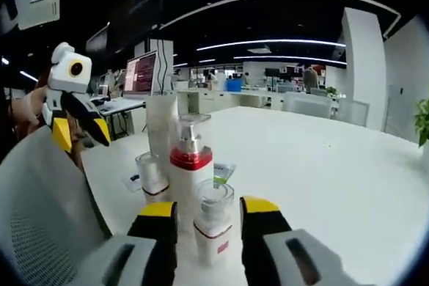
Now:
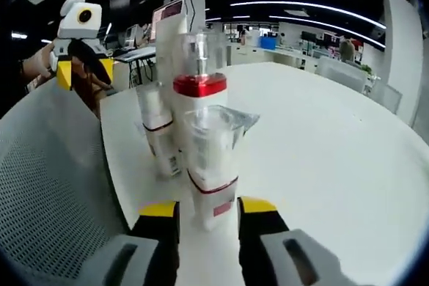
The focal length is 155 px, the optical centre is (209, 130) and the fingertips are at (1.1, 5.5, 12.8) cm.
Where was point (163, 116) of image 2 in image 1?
[161, 183]
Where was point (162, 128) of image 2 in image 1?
[161, 192]
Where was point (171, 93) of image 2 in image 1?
[167, 164]
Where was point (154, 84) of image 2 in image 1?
[151, 155]
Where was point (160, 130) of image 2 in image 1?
[160, 194]
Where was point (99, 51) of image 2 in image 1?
[91, 109]
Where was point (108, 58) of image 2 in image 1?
[100, 117]
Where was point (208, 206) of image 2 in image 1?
[212, 248]
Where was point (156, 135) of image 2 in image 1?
[157, 198]
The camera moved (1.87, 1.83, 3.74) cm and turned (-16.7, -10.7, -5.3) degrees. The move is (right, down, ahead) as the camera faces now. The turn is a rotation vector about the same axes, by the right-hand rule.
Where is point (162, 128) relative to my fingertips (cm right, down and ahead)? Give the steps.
Match in image 1: (161, 192)
Lens distortion: too large to triangulate
Depth ≈ 14.3 cm
Right of the camera ≈ -4.5 cm
Down from the camera ≈ -0.2 cm
From the fingertips = (right, down, depth) − fingertips = (-4.5, -0.2, 14.3) − (1.1, 5.5, 12.8) = (-5.6, -5.7, 1.5) cm
Between the fingers? no
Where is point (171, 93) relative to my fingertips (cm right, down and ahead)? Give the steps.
Match in image 1: (167, 164)
Lens distortion: small
Corrected for the turn = (167, 164) rotated by (16.7, 10.7, 5.3) degrees = (197, 115)
Disparity in x = 197 − 171 = 26 px
Pixels from centre = 197 − 209 = -12 px
Depth = (focal length × move right − pixels from centre × move ahead) / disparity = (155 × 1.87 − (-12) × 3.74) / 26 = (289.85 − (-44.88)) / 26 = 334.73 / 26 = 12.9 cm
Right of the camera ≈ -3.3 cm
Down from the camera ≈ -3.3 cm
From the fingertips = (right, down, depth) − fingertips = (-3.3, -3.3, 12.9) − (1.1, 5.5, 12.8) = (-4.4, -8.8, 0.1) cm
Between the fingers? no
